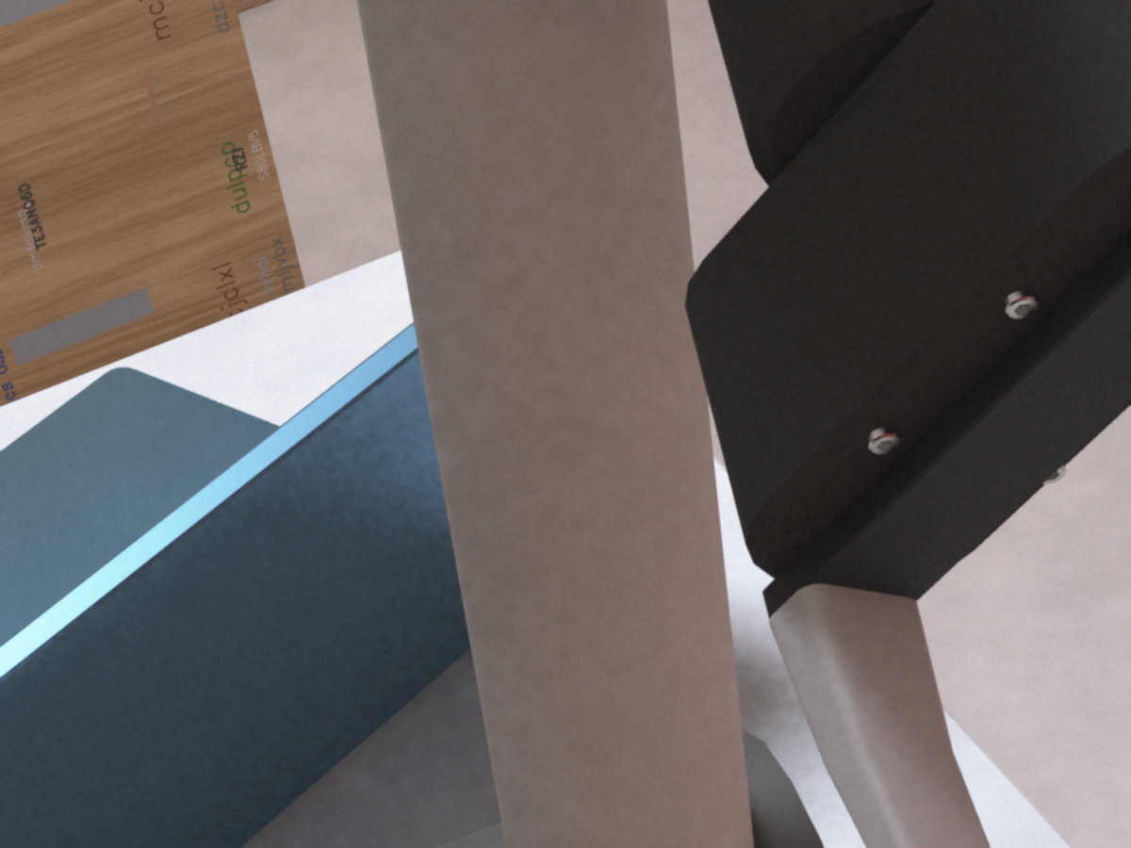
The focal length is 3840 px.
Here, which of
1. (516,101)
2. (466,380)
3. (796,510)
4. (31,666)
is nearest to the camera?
(796,510)

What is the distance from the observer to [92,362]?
175.2 centimetres

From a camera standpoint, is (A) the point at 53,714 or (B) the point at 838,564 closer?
(B) the point at 838,564

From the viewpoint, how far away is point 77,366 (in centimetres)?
175.0

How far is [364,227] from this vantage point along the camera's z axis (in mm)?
2809

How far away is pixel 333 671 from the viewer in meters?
1.10

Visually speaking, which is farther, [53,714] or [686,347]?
[53,714]

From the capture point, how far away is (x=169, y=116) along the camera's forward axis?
1706mm

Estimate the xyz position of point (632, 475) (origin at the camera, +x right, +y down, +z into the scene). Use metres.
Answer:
(0.013, 0.010, 0.733)

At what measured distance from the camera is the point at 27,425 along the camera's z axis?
1326mm

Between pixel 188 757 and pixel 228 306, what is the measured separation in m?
0.73

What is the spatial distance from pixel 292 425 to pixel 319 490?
0.03 meters

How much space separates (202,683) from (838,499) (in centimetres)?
48.3

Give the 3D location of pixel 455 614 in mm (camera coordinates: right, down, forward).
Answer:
(-33, 58, 1157)

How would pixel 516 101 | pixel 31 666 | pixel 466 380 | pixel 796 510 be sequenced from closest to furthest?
pixel 796 510, pixel 516 101, pixel 466 380, pixel 31 666

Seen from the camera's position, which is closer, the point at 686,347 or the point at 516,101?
the point at 516,101

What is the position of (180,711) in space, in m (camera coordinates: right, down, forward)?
(-0.103, 0.077, 1.024)

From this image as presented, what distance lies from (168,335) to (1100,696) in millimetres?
730

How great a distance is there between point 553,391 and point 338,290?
2.152 feet

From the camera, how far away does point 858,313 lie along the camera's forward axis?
55.4cm

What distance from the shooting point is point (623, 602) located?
0.76m

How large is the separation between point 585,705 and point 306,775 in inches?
14.68

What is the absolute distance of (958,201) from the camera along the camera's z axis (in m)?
0.54
